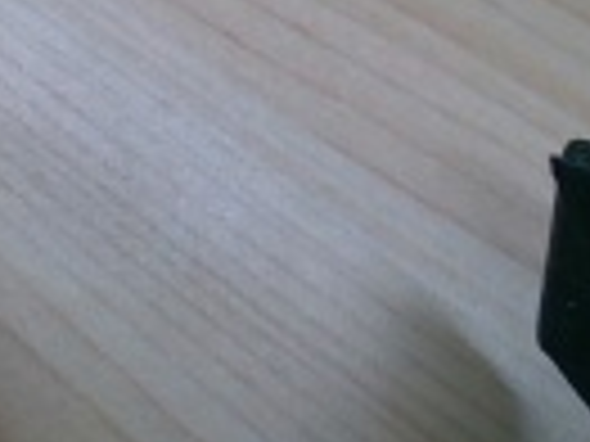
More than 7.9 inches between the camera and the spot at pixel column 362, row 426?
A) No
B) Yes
A)
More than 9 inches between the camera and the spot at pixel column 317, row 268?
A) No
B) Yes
A)
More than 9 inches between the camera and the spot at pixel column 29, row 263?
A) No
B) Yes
A)
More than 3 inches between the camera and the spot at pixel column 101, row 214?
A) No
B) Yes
B)
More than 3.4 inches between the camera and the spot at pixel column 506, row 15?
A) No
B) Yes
B)
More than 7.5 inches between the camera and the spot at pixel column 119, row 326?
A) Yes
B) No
B)
